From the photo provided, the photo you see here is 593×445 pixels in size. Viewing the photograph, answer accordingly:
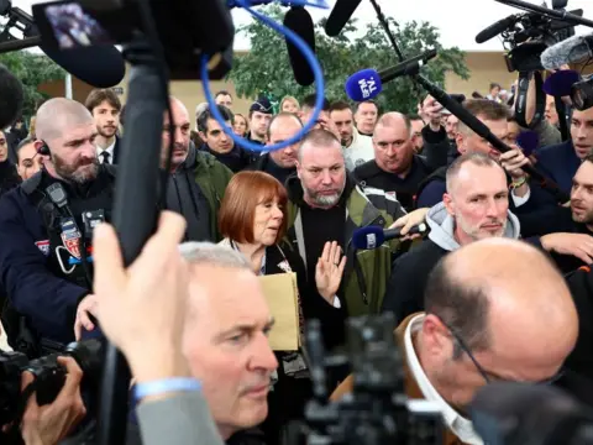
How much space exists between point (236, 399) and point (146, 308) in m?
0.62

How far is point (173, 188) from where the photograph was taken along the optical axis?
341 cm

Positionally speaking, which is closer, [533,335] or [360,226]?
[533,335]

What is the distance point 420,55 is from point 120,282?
2286 mm

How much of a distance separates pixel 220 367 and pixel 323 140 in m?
1.98

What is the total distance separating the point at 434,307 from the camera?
4.77ft

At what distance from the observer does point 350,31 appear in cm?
867

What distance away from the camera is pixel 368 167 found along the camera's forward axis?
4.40 meters

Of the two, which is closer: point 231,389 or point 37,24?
point 37,24

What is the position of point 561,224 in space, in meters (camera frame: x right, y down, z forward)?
(1.12, 0.01, 3.14)

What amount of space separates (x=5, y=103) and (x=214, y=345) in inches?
20.3

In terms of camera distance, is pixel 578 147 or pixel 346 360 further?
pixel 578 147

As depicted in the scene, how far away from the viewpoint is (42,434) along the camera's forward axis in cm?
145

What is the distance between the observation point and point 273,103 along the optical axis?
335 inches

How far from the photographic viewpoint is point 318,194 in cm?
305

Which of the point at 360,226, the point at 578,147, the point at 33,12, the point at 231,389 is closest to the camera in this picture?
the point at 33,12

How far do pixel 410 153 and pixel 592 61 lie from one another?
147 centimetres

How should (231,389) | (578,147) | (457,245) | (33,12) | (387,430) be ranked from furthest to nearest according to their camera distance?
(578,147), (457,245), (231,389), (33,12), (387,430)

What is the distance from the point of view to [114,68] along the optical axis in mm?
1149

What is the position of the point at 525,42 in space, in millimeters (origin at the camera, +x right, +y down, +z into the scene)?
(1048, -823, 3411)

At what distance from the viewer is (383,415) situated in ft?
1.89

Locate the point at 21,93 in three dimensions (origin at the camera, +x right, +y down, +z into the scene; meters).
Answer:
(-0.41, -0.19, 1.09)

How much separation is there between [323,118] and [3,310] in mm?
3088
